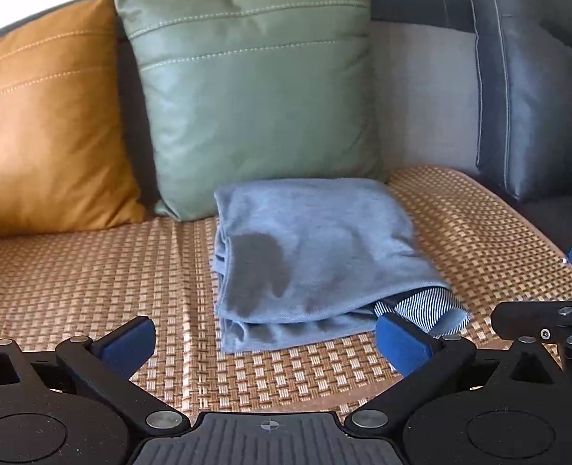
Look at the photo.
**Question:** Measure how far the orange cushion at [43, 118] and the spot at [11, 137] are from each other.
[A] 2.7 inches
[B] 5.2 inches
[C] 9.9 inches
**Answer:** A

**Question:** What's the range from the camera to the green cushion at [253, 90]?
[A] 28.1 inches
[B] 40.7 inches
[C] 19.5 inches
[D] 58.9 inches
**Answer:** C

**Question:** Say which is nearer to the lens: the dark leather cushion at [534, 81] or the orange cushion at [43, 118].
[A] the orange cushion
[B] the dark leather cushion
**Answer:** A

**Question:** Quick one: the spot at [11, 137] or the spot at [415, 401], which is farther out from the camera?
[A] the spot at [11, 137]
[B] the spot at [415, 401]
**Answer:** A

